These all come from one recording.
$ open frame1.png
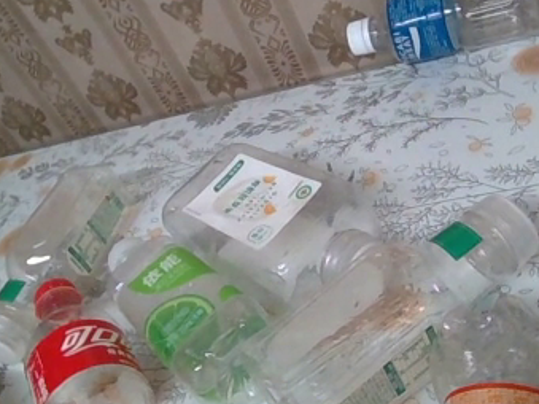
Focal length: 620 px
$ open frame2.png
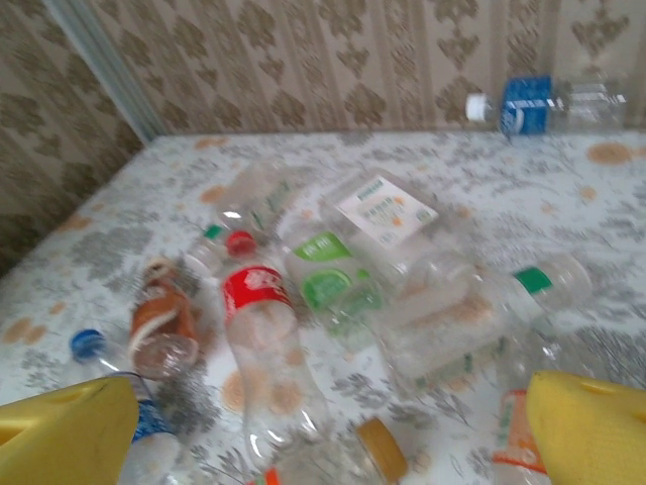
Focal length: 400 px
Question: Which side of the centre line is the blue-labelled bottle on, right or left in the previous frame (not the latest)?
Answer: right

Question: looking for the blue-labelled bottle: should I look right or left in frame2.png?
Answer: right

